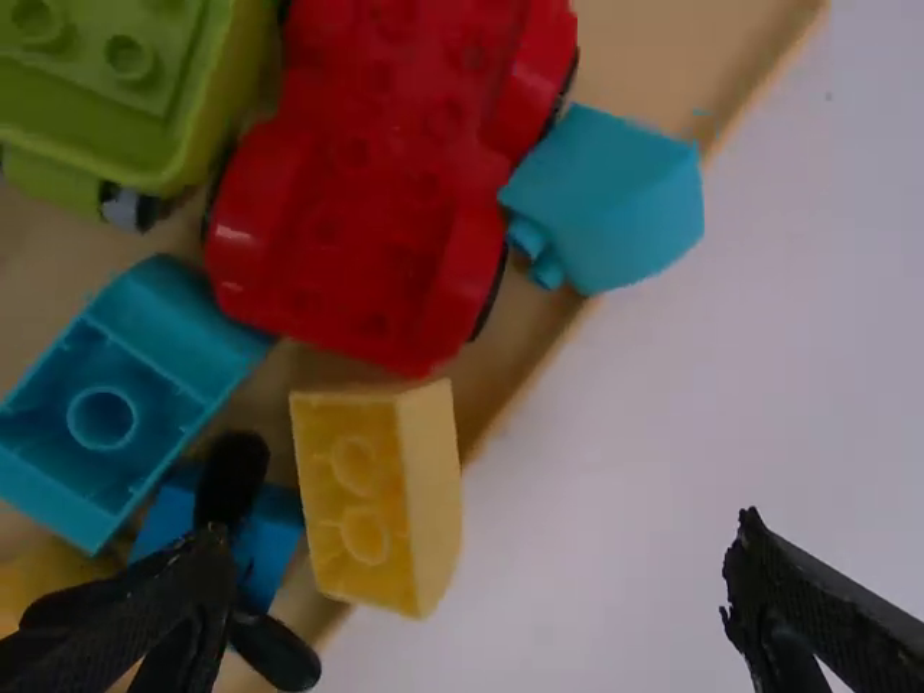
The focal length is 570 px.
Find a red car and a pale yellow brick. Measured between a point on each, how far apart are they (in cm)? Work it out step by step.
Red car: pixel (383, 189), depth ≈ 11.5 cm
Pale yellow brick: pixel (380, 497), depth ≈ 11.8 cm
Difference across the image ≈ 6.4 cm
Depth difference = 11.8 - 11.5 = 0.3 cm
Total distance = √(difference across the image² + depth difference²) = √(6.4² + 0.3²) = 6.4 cm
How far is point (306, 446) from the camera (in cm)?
12.5
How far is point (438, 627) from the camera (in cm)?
15.8
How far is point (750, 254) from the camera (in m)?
0.165
